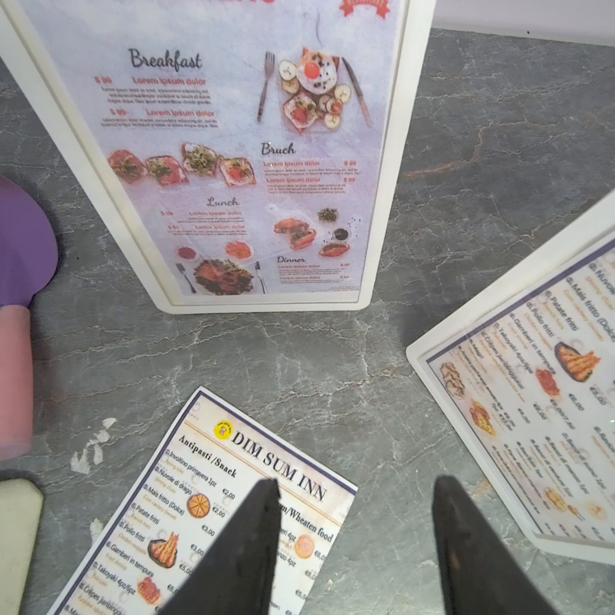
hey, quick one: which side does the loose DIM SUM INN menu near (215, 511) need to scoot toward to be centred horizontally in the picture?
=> right
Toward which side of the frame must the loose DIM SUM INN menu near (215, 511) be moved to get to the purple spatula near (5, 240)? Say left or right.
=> left
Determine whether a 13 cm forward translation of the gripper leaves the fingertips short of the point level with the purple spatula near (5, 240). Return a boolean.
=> true
